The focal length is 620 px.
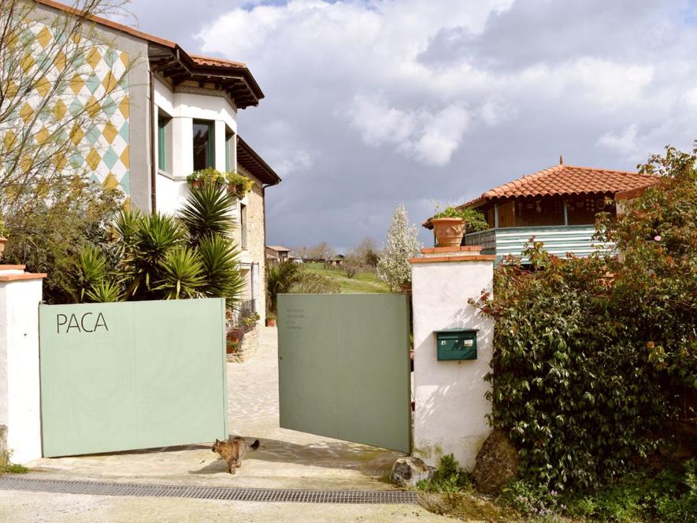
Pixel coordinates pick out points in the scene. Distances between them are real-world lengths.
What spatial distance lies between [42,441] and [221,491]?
2895 millimetres

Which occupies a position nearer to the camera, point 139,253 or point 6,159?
point 6,159

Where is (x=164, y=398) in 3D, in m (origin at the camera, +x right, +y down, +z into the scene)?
(-2.27, 1.70, 7.66)

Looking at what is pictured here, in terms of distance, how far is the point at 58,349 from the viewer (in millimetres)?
7463

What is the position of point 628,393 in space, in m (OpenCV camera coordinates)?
(2.52, 1.18, 5.53)

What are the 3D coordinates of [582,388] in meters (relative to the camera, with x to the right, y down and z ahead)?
(2.11, 1.15, 5.57)

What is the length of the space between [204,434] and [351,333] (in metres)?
2.31

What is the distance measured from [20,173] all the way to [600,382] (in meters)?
8.63

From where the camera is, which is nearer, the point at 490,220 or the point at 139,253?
the point at 139,253

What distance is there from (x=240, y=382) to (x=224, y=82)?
25.3ft

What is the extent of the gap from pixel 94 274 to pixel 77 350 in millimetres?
3394

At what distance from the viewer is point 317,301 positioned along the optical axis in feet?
24.6

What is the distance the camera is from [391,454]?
25.0 feet

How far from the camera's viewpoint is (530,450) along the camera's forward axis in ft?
18.5

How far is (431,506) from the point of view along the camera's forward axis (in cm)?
553

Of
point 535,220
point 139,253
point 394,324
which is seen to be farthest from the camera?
point 535,220

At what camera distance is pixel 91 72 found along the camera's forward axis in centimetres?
1276

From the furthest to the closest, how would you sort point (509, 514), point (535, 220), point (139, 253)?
point (535, 220)
point (139, 253)
point (509, 514)

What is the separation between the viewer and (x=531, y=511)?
5.35 m

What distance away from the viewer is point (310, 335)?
7.59m

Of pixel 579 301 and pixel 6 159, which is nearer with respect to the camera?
pixel 579 301

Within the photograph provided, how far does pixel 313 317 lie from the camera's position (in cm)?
756

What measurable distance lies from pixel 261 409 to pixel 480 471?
5821mm
